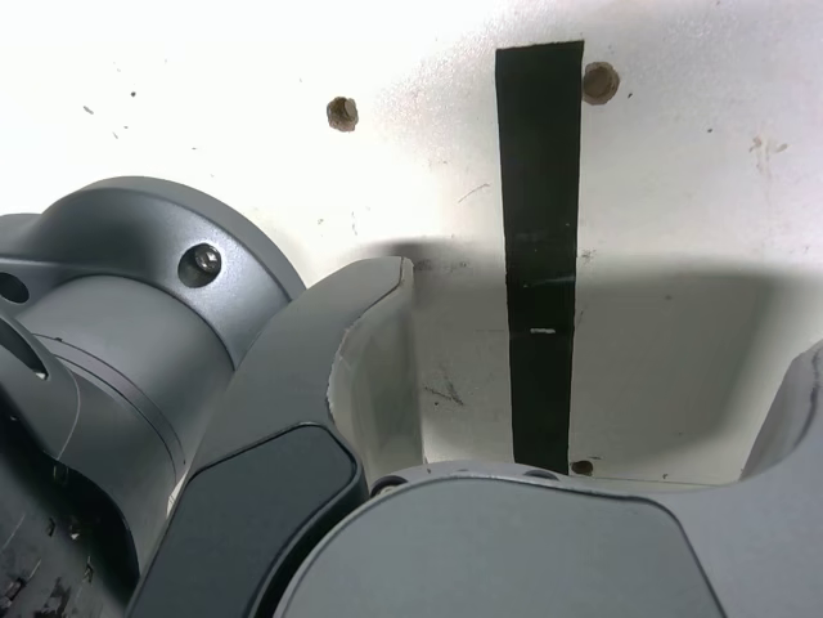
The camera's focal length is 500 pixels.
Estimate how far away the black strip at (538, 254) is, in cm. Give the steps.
Actual size ≈ 1.9 cm
Endpoints: (506, 254), (576, 256)
Size in pixels = sqrt((576 - 506)^2 + (256 - 254)^2) = 70 px
Distance from the camera = focal length * actual size / size in pixels = 500 * 1.9 / 70 = 13.6 cm
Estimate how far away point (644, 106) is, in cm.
11.8
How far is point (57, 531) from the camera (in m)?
0.104
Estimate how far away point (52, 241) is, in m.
0.149
